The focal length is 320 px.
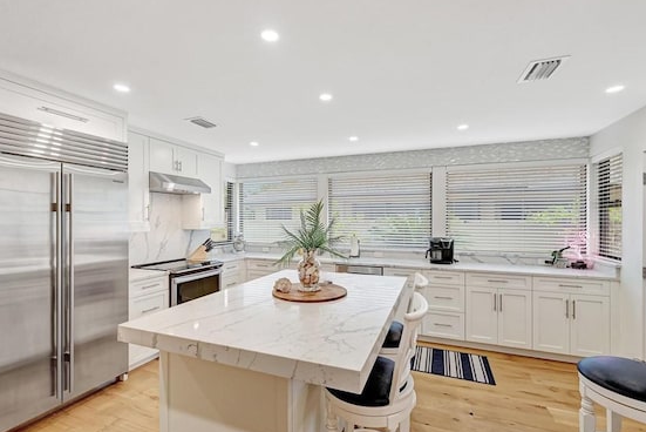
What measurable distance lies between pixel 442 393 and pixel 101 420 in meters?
2.70

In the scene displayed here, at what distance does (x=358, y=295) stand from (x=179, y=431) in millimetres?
1249

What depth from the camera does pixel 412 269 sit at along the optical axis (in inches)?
159

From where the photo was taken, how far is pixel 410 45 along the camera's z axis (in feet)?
6.03

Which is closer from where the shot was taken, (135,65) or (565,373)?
(135,65)

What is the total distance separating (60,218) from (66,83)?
0.98 metres

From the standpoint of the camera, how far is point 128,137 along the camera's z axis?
332 centimetres

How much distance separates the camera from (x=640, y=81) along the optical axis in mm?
2319

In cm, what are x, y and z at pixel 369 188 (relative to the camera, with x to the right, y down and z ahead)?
(71, -42, 492)

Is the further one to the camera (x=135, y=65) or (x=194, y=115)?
(x=194, y=115)

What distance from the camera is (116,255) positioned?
2.78 metres

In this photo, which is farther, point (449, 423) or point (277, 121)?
point (277, 121)

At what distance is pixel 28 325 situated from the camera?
218 cm

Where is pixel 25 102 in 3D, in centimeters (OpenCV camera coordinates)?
(-208, -79, 221)

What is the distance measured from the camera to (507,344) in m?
3.61

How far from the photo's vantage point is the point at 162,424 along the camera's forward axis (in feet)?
5.45

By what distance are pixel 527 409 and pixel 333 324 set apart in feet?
6.88

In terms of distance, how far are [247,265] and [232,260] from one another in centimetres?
39

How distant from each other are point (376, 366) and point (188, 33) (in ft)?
6.61

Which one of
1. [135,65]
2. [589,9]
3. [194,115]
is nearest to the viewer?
[589,9]

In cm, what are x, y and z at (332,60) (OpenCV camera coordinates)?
(6, -97, 201)

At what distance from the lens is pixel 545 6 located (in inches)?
59.2

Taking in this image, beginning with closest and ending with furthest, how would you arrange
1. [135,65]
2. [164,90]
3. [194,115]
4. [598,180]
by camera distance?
[135,65] → [164,90] → [194,115] → [598,180]
